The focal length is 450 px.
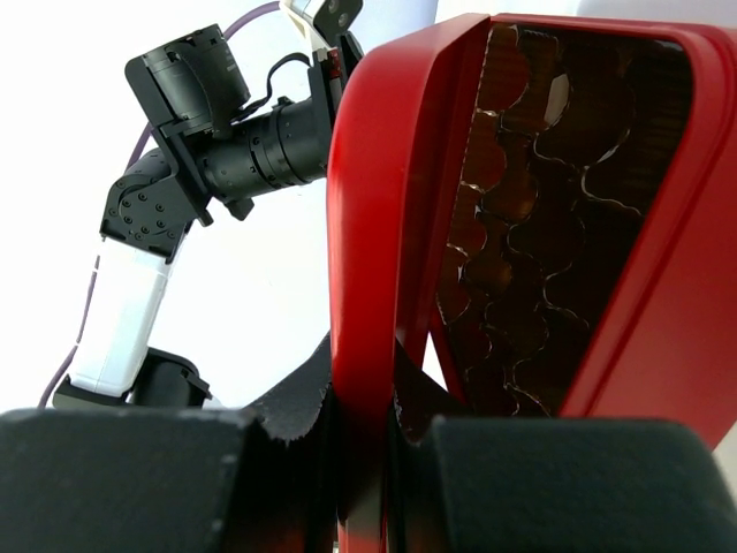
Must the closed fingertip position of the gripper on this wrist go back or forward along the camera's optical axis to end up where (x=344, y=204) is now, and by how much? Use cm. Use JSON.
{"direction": "back", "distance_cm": 7.1}

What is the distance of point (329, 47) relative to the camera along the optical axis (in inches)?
12.13

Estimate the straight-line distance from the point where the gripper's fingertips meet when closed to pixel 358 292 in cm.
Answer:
6.8

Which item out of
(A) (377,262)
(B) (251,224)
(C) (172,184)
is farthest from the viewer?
(B) (251,224)

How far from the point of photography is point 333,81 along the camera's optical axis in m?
0.294

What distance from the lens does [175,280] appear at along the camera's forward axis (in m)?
0.782

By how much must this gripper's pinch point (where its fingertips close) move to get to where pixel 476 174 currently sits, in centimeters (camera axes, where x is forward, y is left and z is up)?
(10.5, -6.3, 7.5)

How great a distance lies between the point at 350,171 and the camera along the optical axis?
78mm

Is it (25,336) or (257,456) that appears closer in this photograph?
(257,456)

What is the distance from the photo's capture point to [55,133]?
628 mm

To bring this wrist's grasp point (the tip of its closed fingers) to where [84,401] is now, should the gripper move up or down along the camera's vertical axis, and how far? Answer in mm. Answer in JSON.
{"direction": "down", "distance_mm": 100}

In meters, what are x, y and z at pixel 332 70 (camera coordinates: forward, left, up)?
(0.295, 0.025, 0.135)

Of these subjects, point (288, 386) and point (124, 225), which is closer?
point (288, 386)

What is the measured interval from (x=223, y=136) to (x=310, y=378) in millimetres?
277

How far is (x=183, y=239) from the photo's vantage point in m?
0.373

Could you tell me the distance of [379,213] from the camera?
78 mm

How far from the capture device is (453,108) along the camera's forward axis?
8.19 inches

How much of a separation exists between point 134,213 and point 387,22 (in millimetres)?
435

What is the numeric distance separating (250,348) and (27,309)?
0.390 meters

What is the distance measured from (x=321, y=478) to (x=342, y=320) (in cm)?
2.8

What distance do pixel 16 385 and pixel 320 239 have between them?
0.681 m

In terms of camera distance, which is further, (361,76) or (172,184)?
(172,184)

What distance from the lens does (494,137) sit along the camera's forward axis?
237mm

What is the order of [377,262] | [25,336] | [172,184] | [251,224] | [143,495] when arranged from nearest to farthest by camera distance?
[143,495] → [377,262] → [172,184] → [251,224] → [25,336]

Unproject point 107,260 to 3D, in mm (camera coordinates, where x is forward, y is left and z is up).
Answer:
(365, 214, 12)

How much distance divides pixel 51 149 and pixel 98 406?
0.419 meters

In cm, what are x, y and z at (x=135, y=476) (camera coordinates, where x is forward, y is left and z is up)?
(3.1, 1.6, -1.4)
